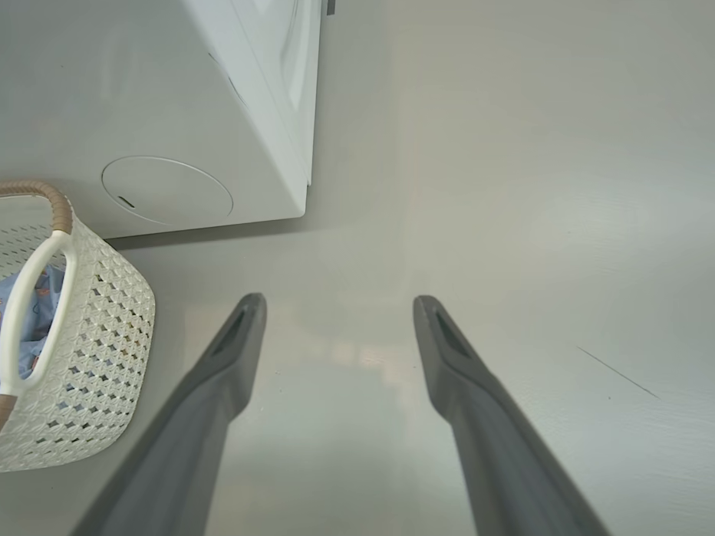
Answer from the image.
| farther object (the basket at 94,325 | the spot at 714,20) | The spot at 714,20. |
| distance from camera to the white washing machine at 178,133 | 11.1 in. |
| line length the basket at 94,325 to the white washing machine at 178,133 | 6.5 in. |
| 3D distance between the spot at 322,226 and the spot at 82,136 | 9.1 in. |
